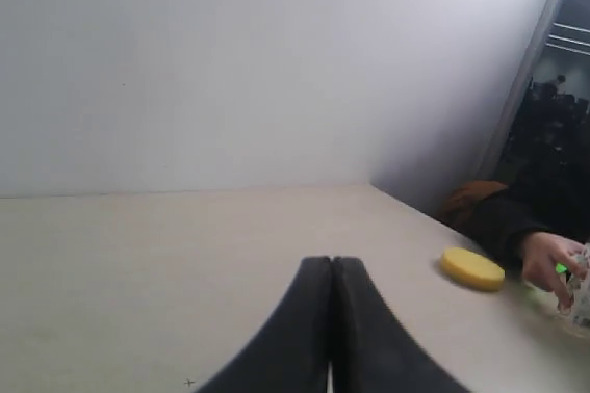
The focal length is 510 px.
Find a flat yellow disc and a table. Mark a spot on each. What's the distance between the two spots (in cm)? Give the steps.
Flat yellow disc: at (473, 268), depth ≈ 82.4 cm
Table: at (157, 264), depth ≈ 60.4 cm
Gap across the image ≈ 43.6 cm
Depth gap = 82.4 - 60.4 = 22.0 cm
Straight-line distance = √(gap across the image² + depth gap²) = √(43.6² + 22.0²) = 48.8 cm
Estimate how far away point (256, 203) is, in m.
0.880
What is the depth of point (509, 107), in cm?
146.5
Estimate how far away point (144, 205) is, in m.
0.743
